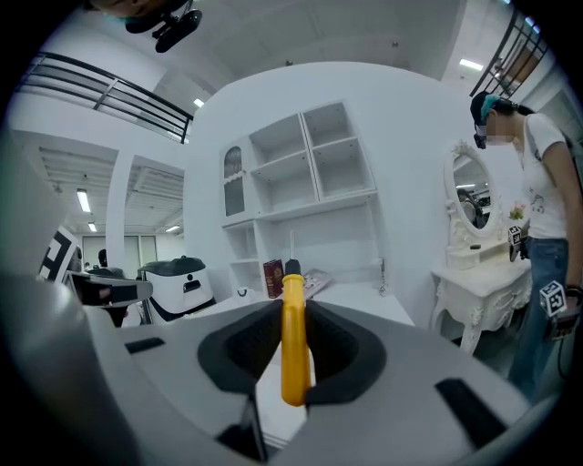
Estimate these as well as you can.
Which is nearer to the camera, would you say: pixel (242, 243) or pixel (365, 240)? Tell me briefly.

Pixel (365, 240), it seems.

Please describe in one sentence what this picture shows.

A gripper holds a yellow and black tool in front of a white desk with shelves, while a person wearing a headset stands beside a white vanity table on the right.

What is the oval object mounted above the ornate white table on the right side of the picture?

A mirror.

Compared with pixel (261, 157), is pixel (297, 124) closer to the camera?

yes

Give the depth of pixel (316, 168) relative to the camera. Tell me briefly.

70.9 centimetres from the camera.

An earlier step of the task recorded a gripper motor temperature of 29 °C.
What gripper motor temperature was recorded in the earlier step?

29 °C.

Could you estimate how far the yellow-handled screwdriver at (291, 345) is from the camera? Tell me briefly.

About 8.5 centimetres.

